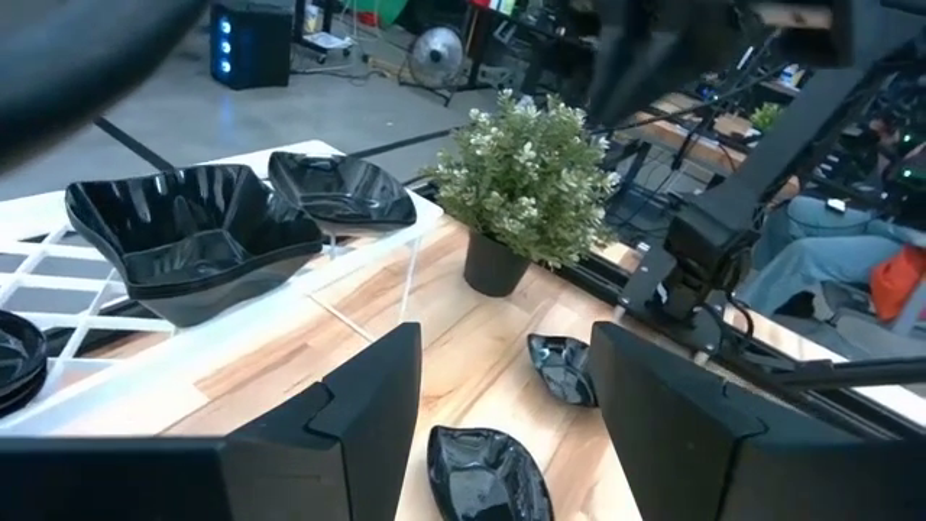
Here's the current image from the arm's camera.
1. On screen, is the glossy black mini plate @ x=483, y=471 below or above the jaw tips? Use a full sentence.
In the photo, the glossy black mini plate @ x=483, y=471 is below the jaw tips.
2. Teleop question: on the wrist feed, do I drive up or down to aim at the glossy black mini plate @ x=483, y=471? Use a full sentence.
In the camera picture, the vertical way to aim at the glossy black mini plate @ x=483, y=471 is down.
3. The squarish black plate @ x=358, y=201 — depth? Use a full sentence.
The squarish black plate @ x=358, y=201 is at a depth of 31.1 cm.
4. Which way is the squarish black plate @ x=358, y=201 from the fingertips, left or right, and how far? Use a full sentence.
Measured sideways from the fingers, the position of the squarish black plate @ x=358, y=201 is 8.3 cm to the left.
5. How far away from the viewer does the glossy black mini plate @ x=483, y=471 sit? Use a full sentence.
The distance between the lens and the glossy black mini plate @ x=483, y=471 is 33.5 cm.
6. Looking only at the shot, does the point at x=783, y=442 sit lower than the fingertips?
Yes.
